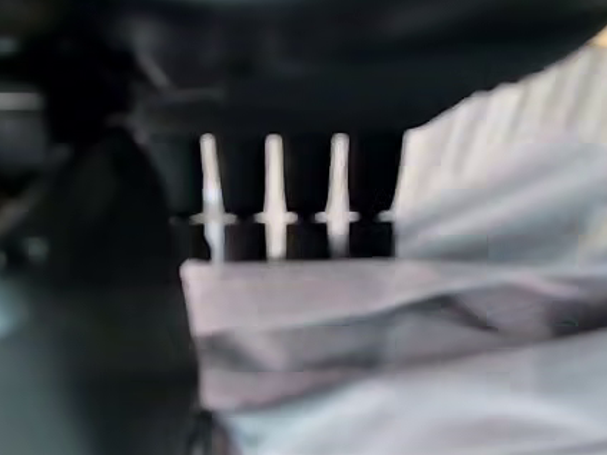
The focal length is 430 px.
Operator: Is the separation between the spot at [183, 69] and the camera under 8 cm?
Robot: Yep.
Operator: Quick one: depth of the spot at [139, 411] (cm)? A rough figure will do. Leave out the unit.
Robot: 8
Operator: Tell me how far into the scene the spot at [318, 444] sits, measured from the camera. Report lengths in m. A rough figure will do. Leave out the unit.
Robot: 0.11
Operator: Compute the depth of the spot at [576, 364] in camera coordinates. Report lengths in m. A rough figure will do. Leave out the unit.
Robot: 0.11
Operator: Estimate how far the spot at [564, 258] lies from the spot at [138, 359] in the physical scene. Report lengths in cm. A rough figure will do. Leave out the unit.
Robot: 16
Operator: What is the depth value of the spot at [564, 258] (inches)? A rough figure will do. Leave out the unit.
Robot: 7
